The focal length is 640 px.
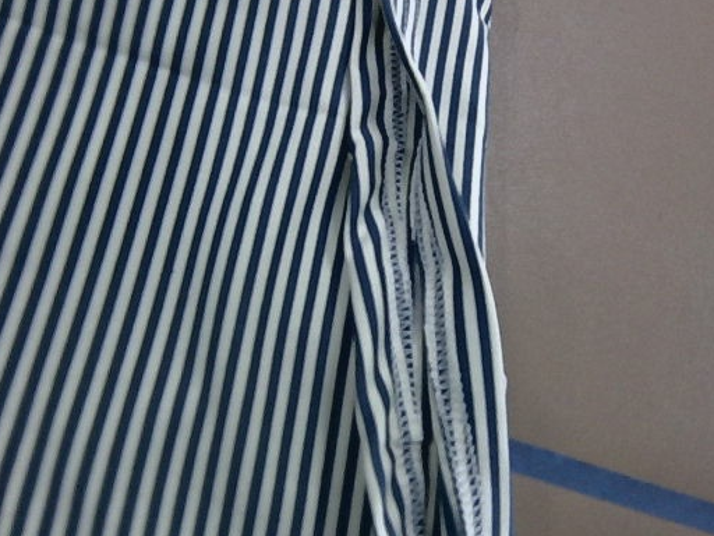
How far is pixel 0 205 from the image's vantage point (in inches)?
7.03

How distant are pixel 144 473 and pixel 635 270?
6.90 inches

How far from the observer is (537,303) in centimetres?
21.7

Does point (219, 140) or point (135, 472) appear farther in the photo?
point (219, 140)

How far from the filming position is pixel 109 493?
168mm

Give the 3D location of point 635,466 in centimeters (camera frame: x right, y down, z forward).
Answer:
(9.3, 6.7, 21.2)

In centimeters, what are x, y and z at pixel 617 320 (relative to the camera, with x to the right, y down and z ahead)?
(9.1, 1.8, 22.3)

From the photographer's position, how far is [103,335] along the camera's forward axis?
17.6 cm

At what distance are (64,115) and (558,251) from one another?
6.41 inches

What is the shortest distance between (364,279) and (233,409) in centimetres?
5.1

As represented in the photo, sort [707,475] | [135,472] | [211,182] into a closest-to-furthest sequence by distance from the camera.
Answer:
[135,472], [211,182], [707,475]

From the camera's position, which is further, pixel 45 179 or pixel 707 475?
pixel 707 475

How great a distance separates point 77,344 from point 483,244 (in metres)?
0.12

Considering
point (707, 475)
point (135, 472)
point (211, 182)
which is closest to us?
point (135, 472)

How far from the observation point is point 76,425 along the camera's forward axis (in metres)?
0.17

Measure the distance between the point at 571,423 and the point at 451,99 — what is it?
11.3 centimetres

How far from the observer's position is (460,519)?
172 mm

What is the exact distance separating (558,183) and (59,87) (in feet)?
0.54

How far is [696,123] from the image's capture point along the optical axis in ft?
0.83

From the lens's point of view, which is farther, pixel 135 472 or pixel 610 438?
pixel 610 438

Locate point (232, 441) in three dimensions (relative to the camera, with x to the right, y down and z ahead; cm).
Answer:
(-3.4, 4.7, 17.7)

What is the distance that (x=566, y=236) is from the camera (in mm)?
226

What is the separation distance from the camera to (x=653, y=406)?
21.8 centimetres
